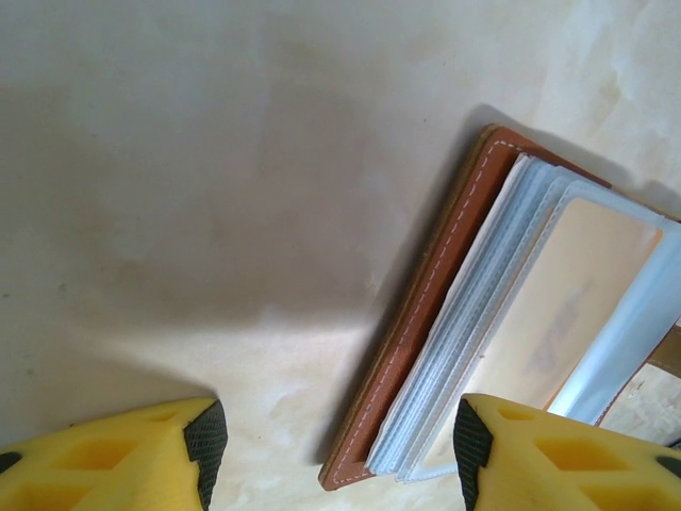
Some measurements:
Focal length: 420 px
Q: what depth is the spot at [595, 124] at
[metres] Leave out the unit.
A: 0.108
Q: What's the range from the camera to the spot at [417, 188]? [metres] Leave out the unit.
A: 0.089
Q: Measured from the camera, is the spot at [225, 479] farther than the spot at [248, 264]?
A: yes
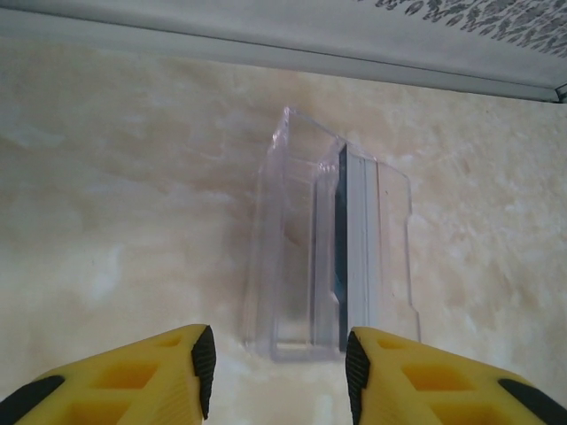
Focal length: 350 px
Q: what depth is the spot at [71, 41] at
[metres] Leave out the unit.
A: 0.173
Q: What's the range from the camera to the spot at [528, 124]? [metres] Leave out the unit.
A: 0.438
Q: Measured from the camera, is the spot at [290, 116] farther than the spot at [451, 189]?
A: no
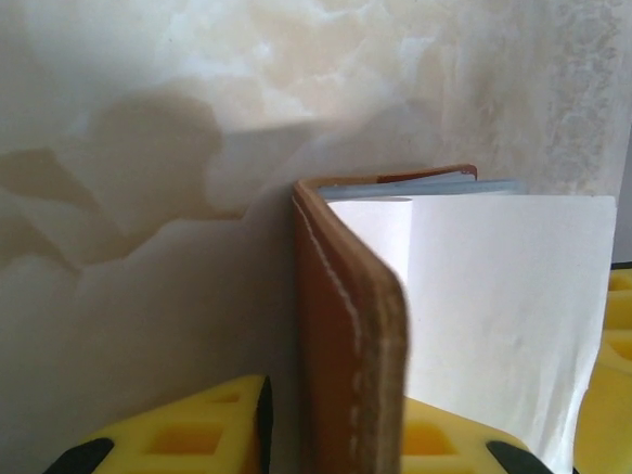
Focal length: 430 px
Q: what depth is the spot at [89, 218] at
[metres] Leave out the unit.
A: 0.068
Q: What's the range from the camera to the white sheet seen at [499, 304]? [metres] Leave out the unit.
A: 0.120
Q: Measured from the camera, is the spot at [503, 212] farther than the spot at [140, 90]?
A: yes
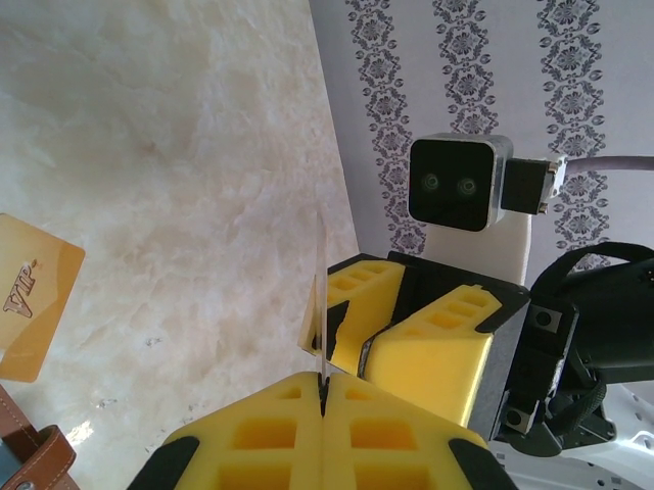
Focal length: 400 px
Q: what depth is the spot at [18, 23] at
[metres] Leave out the unit.
A: 0.243
Q: What's the range from the camera to the spot at [59, 76]? [metres] Leave out the unit.
A: 0.262
Q: Measured from the camera, is the spot at [348, 297] farther than the spot at [419, 160]?
A: no
